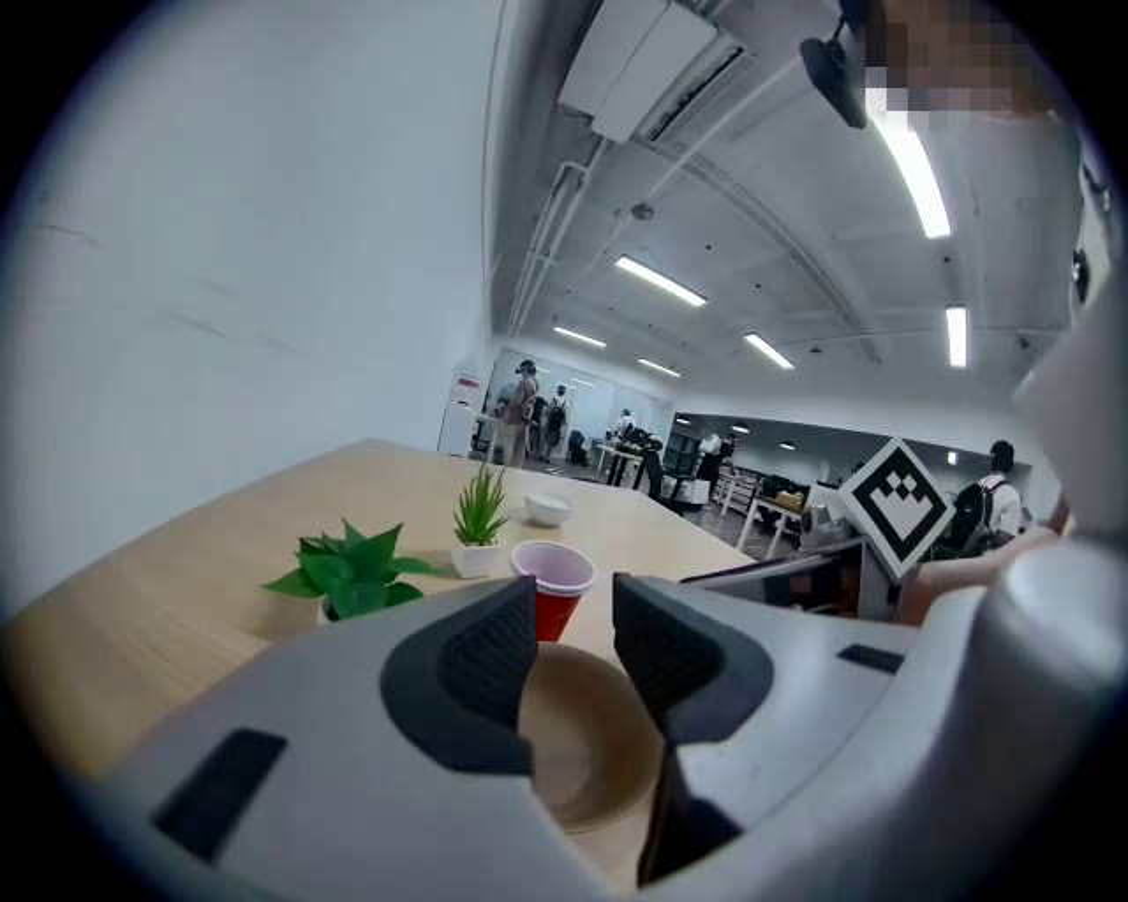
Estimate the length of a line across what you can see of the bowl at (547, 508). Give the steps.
Real size ≈ 8.1 cm
Edge pixels: (526, 509), (570, 509)
Size in the image = 570 - 526 = 44 px
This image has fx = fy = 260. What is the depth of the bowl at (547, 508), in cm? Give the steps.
Depth = focal length * real size / size in the image = 260 * 8.1 / 44 = 47.9 cm
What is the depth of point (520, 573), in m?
0.192
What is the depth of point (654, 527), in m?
0.652
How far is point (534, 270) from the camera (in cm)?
327.3
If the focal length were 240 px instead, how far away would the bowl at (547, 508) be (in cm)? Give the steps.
Depth = focal length * real size / size in the image = 240 * 8.1 / 44 = 44.2 cm
